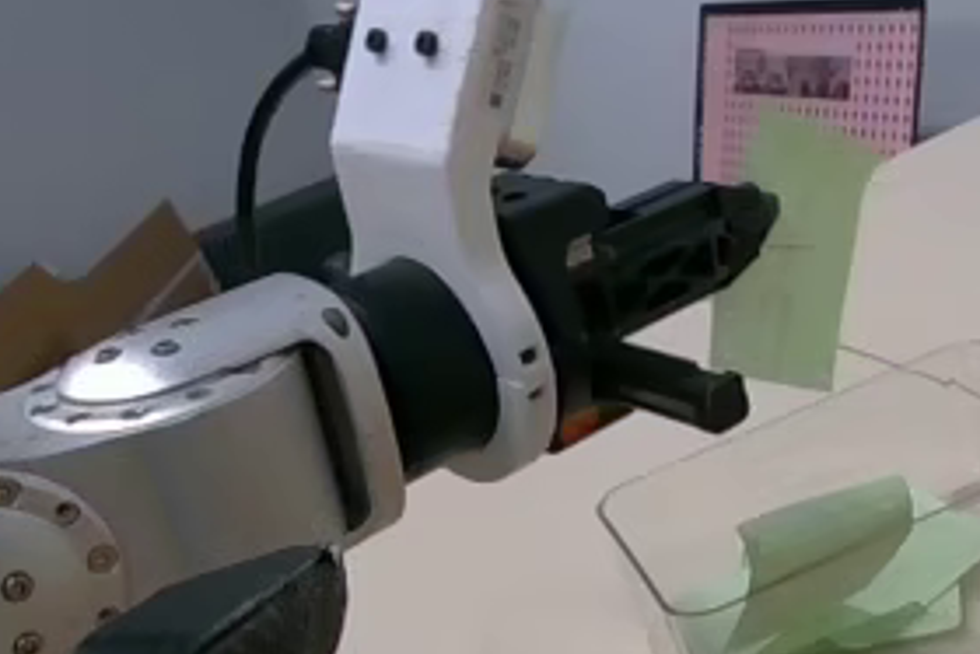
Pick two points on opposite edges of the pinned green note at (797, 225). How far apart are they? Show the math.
Actual size ≈ 7.1 cm
Endpoints: (766, 379), (818, 126)
Apparent size = sqrt((818 - 766)^2 + (379 - 126)^2) = 258 px
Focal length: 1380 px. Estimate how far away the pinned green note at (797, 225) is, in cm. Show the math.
Depth = focal length * actual size / apparent size = 1380 * 7.1 / 258 = 38.0 cm
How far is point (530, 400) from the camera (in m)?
0.294
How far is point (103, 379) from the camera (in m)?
0.246
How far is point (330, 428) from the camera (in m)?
0.268
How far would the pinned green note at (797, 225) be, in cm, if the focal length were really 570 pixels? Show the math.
Depth = focal length * actual size / apparent size = 570 * 7.1 / 258 = 15.7 cm
